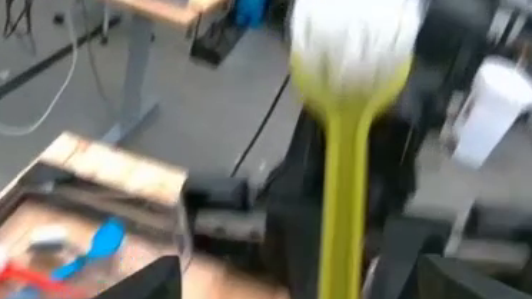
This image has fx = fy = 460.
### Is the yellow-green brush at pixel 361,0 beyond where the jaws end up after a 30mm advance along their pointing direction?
yes

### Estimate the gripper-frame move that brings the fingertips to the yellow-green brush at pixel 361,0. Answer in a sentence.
The TCP reaches the yellow-green brush at pixel 361,0 after a tool-frame translation of 2cm to the right, 6cm up and 6cm forward.

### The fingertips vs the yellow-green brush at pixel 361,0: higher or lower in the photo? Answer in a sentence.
The fingertips are lower in the photo.

